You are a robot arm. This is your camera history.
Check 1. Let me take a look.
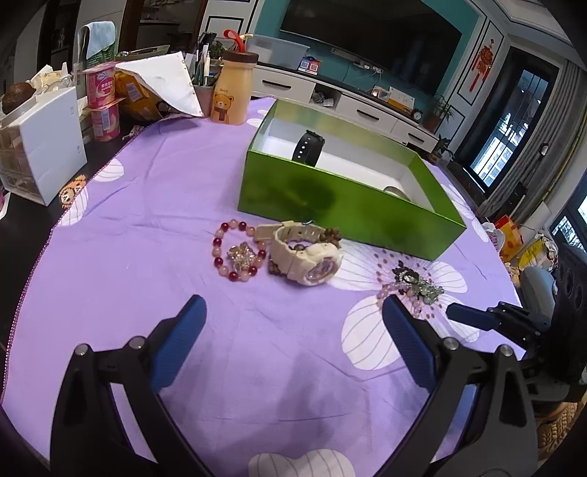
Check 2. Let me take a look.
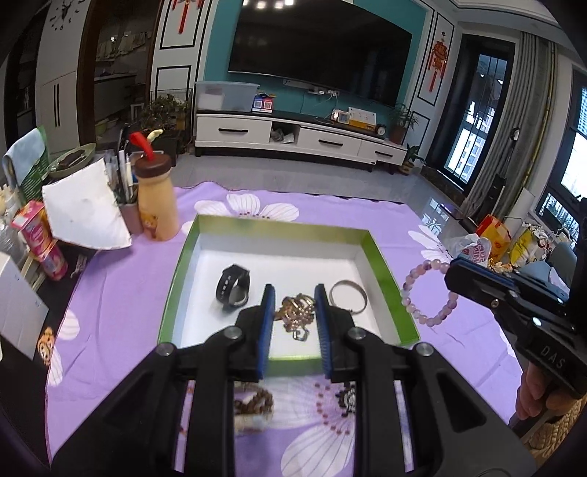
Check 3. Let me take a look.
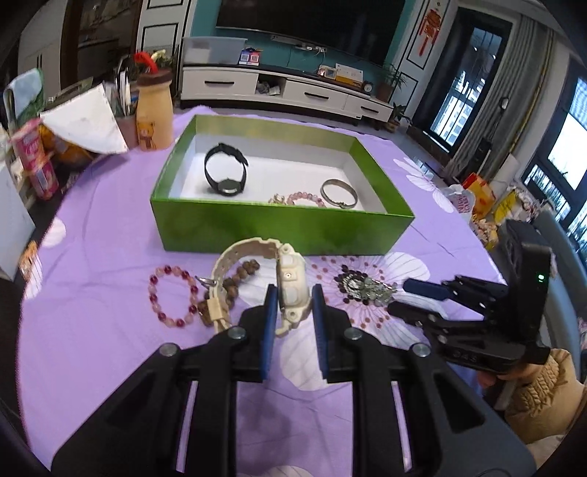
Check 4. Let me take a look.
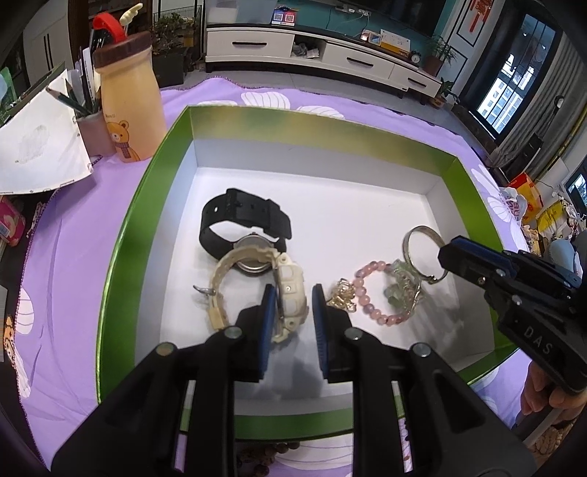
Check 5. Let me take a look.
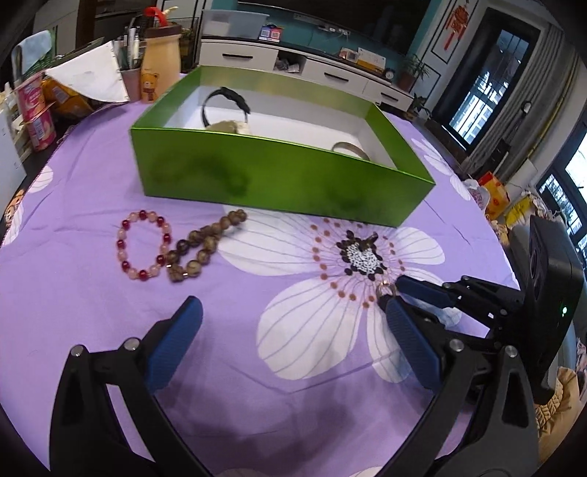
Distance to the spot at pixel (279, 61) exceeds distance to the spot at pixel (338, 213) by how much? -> 1222 mm
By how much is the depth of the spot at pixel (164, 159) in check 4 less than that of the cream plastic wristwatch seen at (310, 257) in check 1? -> 47 mm
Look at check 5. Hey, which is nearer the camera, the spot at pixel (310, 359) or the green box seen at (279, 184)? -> The spot at pixel (310, 359)
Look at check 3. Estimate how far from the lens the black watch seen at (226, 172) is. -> 323 mm
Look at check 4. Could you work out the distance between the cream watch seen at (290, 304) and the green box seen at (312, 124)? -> 140 mm
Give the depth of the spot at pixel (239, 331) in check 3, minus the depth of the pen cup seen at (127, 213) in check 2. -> -231 mm
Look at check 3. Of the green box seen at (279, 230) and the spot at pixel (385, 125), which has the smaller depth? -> The green box seen at (279, 230)
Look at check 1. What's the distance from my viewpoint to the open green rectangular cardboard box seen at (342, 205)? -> 219 mm
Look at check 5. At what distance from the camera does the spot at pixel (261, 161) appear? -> 162 mm
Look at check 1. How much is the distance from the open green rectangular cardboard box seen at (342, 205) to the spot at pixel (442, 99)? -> 2640 mm
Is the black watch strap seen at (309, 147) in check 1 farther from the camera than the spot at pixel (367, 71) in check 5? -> Nope
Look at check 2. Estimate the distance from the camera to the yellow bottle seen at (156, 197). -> 304 mm
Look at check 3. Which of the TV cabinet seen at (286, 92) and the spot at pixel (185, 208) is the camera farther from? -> The TV cabinet seen at (286, 92)
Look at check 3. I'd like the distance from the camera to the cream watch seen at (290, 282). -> 116 mm
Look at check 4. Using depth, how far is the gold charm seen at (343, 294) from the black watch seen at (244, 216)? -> 91 mm
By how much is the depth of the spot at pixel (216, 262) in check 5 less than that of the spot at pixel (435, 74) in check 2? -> 1566 mm
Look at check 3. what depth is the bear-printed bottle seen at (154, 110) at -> 276 mm
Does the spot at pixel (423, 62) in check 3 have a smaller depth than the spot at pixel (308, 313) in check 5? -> Nope
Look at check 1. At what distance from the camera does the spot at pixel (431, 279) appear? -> 256 mm
